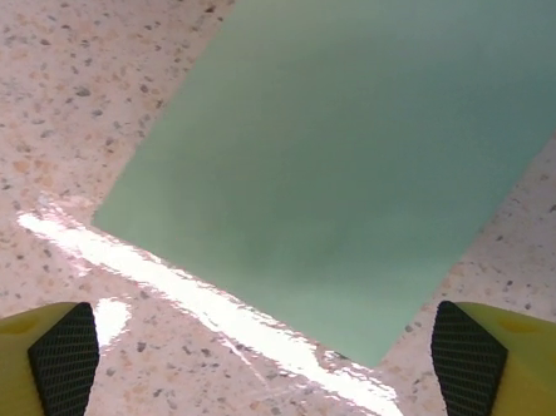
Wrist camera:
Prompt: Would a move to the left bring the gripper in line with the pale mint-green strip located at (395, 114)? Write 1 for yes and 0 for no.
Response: 0

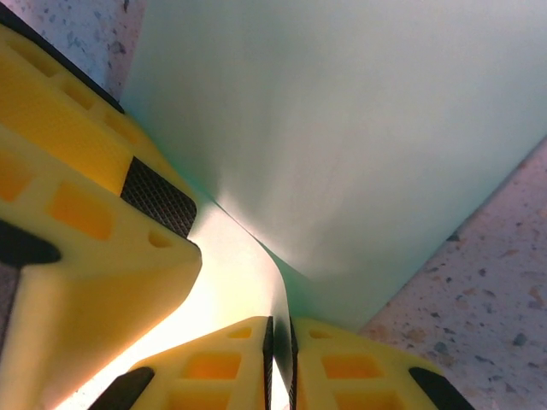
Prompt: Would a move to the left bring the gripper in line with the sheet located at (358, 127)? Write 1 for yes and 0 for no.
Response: 0

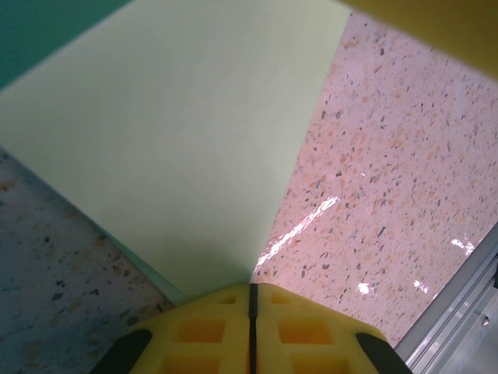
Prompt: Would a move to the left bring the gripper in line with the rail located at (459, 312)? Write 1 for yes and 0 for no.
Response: 0

